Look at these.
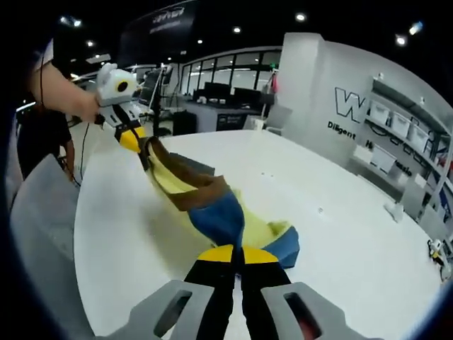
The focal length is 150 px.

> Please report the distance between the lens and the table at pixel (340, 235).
About 306 millimetres.
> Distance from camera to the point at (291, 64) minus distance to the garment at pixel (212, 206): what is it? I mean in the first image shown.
The point at (291, 64) sits 1770 millimetres further back.
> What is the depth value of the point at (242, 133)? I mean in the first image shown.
It's roughly 919 millimetres from the lens.
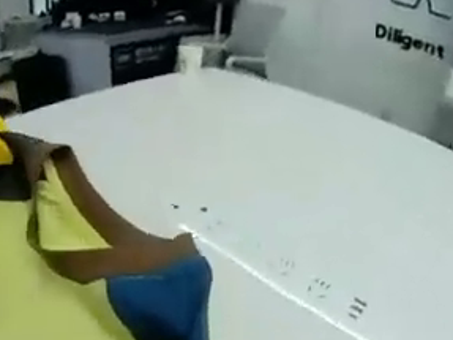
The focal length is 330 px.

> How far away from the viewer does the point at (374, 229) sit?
I'd estimate 379 millimetres.
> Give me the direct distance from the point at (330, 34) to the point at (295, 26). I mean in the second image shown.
Straight line: 284 millimetres.
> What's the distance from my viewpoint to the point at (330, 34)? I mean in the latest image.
It's roughly 2280 millimetres from the lens.
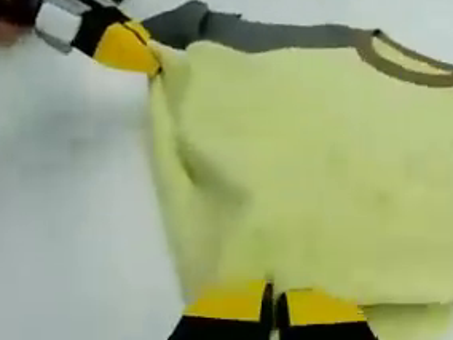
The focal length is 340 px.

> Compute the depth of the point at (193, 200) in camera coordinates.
The camera is 189 millimetres from the point at (193, 200).
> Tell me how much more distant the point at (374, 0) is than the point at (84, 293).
Estimated 233 millimetres.
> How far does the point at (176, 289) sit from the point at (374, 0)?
Straight line: 449 millimetres.
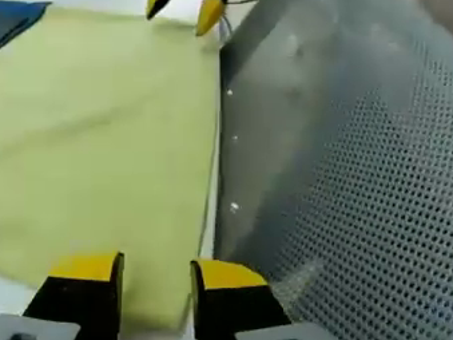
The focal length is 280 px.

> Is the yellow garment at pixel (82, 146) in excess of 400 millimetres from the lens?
No.
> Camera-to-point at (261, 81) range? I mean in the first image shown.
Its depth is about 3149 millimetres.
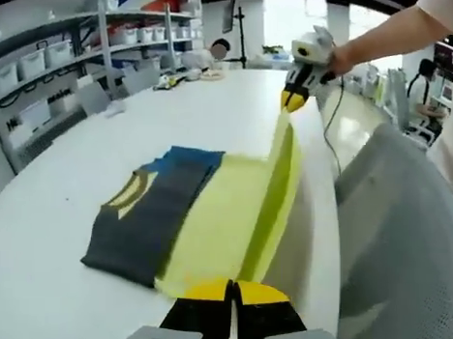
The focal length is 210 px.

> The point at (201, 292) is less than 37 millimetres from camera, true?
No.
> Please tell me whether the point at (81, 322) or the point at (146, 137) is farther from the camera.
Probably the point at (146, 137).
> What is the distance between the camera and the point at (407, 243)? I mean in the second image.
I'd say 360 millimetres.
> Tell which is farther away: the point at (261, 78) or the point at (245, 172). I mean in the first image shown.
The point at (261, 78) is further.
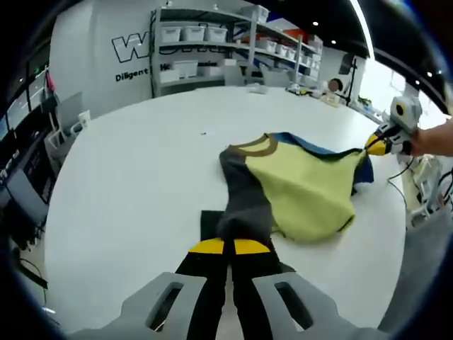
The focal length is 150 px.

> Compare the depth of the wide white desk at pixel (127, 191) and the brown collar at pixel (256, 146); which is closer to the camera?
The wide white desk is the nearer one.
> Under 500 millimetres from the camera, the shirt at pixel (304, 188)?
Yes.
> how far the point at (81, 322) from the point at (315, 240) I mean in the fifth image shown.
About 378 millimetres.
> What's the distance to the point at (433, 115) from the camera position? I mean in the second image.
Looks like 2005 millimetres.
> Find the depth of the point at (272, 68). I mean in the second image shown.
I'd estimate 2422 millimetres.
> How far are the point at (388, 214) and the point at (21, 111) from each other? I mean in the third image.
They're about 383 millimetres apart.
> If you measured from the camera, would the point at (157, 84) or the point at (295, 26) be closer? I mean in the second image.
Pretty sure it's the point at (157, 84).
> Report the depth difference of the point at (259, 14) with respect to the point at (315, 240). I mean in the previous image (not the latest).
4141 millimetres behind.
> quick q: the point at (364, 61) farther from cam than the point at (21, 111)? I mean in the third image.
No.
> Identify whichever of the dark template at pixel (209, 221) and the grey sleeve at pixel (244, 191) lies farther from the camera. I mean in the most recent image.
The farther one is the grey sleeve.
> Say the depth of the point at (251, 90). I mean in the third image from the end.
Estimated at 244 millimetres.
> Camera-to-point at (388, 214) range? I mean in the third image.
157 millimetres or so.
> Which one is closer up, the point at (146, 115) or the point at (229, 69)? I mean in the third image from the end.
The point at (146, 115), I think.
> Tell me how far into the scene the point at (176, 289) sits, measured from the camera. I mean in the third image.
Close to 167 millimetres.
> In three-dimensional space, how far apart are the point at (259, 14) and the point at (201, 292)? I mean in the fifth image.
I get 6196 millimetres.
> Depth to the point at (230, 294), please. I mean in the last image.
That's 125 millimetres.
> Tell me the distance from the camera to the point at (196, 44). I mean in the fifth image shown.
The depth is 4261 millimetres.
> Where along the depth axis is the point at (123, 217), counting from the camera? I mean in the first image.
It's about 251 millimetres away.
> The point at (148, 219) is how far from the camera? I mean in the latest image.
Close to 191 millimetres.
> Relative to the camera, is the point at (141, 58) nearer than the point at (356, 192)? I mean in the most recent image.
No.
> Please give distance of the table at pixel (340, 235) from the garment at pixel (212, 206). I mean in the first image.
Straight line: 367 millimetres.
